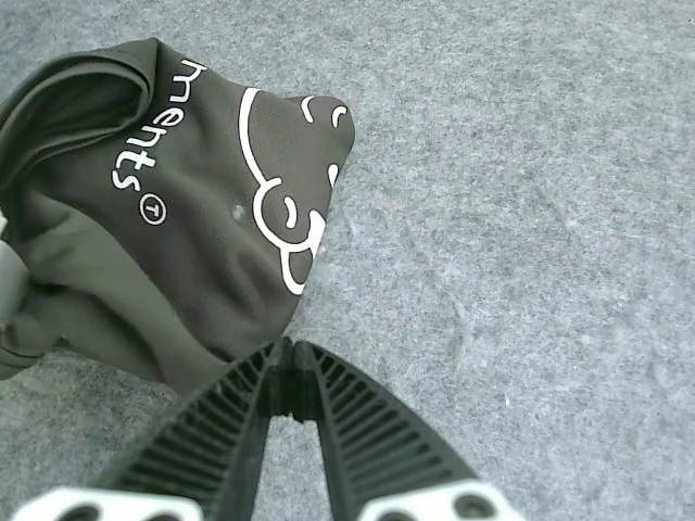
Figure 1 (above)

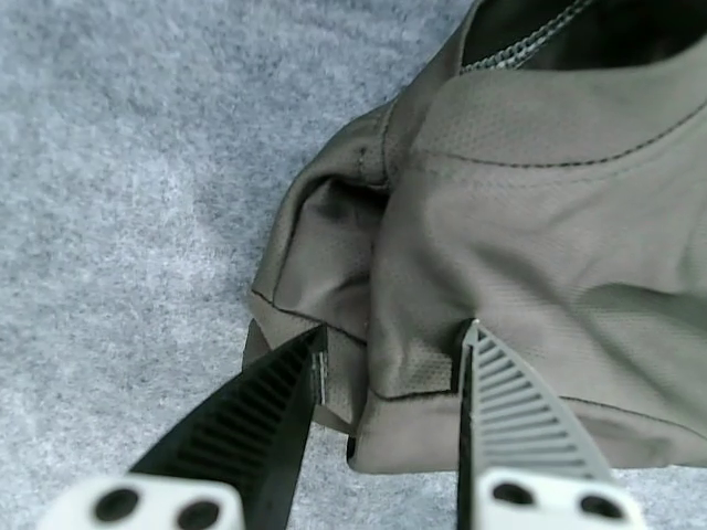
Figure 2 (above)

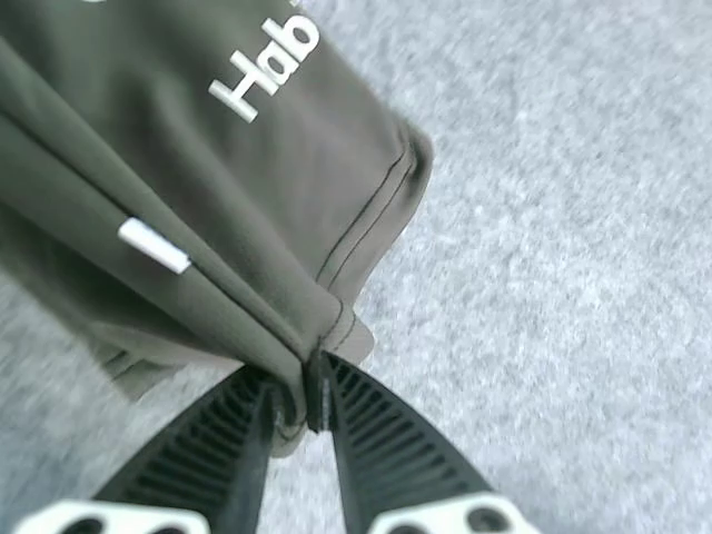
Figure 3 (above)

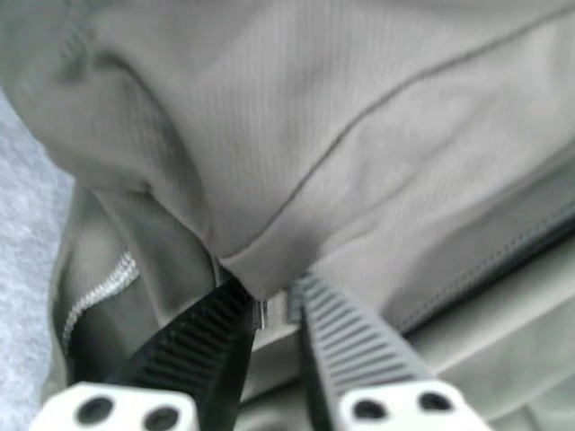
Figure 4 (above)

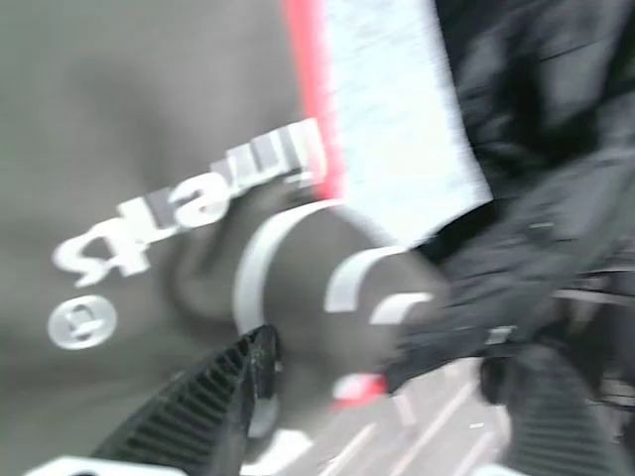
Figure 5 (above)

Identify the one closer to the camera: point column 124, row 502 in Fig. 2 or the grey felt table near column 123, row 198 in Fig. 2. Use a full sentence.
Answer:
For point column 124, row 502 in Fig. 2 versus the grey felt table near column 123, row 198 in Fig. 2, closer to the camera is point column 124, row 502 in Fig. 2.
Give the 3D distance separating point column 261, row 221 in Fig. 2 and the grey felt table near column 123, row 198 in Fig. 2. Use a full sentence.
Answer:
The distance separating point column 261, row 221 in Fig. 2 and the grey felt table near column 123, row 198 in Fig. 2 is roughly 43 mm.
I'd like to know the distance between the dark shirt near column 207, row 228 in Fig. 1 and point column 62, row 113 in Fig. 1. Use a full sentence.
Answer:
The vector from the dark shirt near column 207, row 228 in Fig. 1 to point column 62, row 113 in Fig. 1 has a length of 72 mm.
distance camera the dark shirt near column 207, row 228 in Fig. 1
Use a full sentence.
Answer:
The image puts the dark shirt near column 207, row 228 in Fig. 1 at a depth of 162 mm.
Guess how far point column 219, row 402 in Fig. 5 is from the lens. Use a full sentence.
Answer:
The distance between the camera and point column 219, row 402 in Fig. 5 comes out to 92 mm.
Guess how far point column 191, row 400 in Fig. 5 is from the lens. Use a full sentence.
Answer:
Point column 191, row 400 in Fig. 5 has a depth from the camera of 90 mm.
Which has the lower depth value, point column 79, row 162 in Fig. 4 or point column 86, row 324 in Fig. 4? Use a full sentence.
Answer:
Of point column 79, row 162 in Fig. 4 and point column 86, row 324 in Fig. 4, the lower depth value goes to point column 79, row 162 in Fig. 4.
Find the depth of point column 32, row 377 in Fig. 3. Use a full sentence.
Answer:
The z-distance from the camera to point column 32, row 377 in Fig. 3 is 172 mm.
